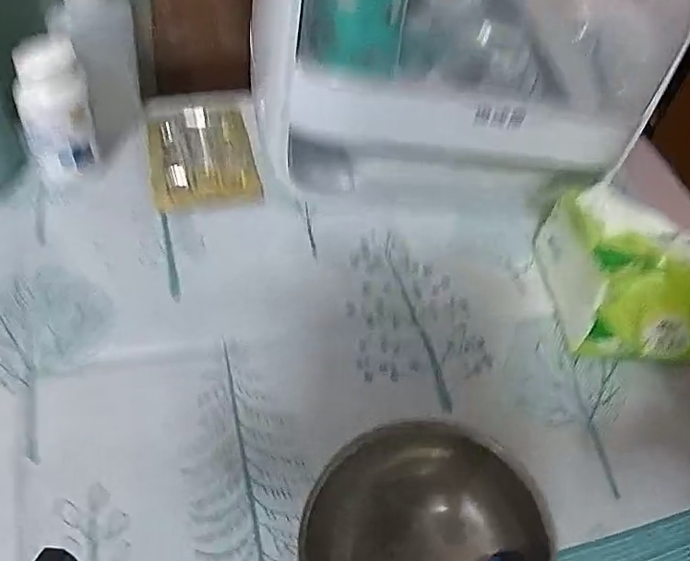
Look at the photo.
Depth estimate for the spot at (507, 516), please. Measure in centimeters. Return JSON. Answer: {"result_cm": 22.3}
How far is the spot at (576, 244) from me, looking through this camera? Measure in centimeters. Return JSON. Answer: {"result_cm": 34.3}
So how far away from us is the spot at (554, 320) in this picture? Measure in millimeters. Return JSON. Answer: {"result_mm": 360}
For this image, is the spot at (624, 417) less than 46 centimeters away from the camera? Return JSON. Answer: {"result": true}
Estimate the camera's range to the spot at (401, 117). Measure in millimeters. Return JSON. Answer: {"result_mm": 302}
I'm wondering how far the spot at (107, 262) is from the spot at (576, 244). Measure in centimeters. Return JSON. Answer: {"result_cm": 29.2}
